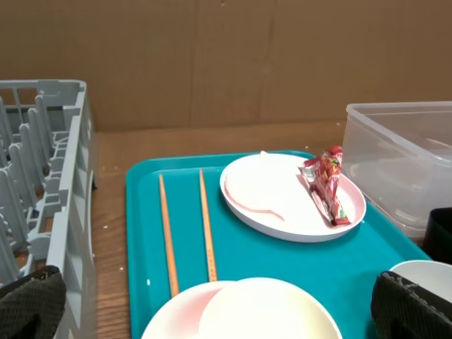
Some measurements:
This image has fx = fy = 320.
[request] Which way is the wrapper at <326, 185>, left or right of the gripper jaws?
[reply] Right!
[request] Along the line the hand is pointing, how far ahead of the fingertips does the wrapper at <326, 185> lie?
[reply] About 0.291 meters along the axis.
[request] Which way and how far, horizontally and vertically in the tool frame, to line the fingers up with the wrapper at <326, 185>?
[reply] It's 0.136 meters right and 0.127 meters down.
